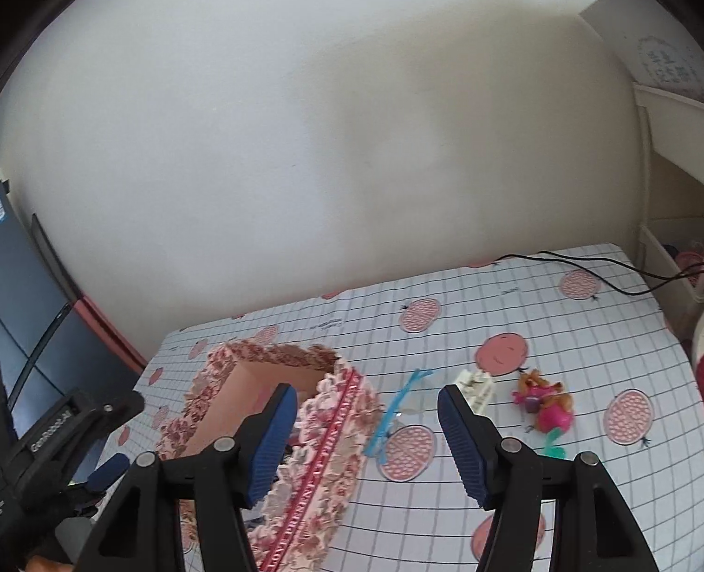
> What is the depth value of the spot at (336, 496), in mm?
Approx. 236 mm
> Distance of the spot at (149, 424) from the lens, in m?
Approx. 0.543 m
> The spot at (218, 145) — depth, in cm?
Approx. 47.5 cm
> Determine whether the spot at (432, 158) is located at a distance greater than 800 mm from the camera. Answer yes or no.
No
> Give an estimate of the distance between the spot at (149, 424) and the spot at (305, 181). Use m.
Approx. 0.710 m
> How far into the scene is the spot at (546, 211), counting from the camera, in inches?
Approx. 15.3 in
